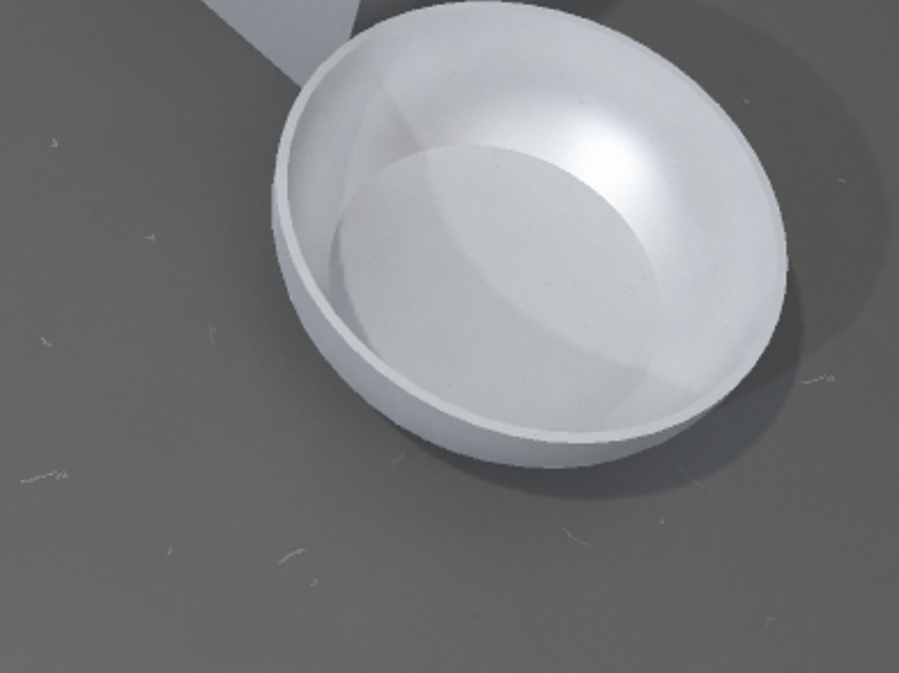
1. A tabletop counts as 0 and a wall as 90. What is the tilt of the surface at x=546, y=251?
0°
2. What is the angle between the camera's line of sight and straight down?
33°
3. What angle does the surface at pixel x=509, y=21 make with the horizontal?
86°
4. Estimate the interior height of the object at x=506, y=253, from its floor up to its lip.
4.1 centimeters
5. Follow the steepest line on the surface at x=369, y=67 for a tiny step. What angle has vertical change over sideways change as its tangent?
80°
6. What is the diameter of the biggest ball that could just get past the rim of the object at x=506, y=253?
13.2 centimeters
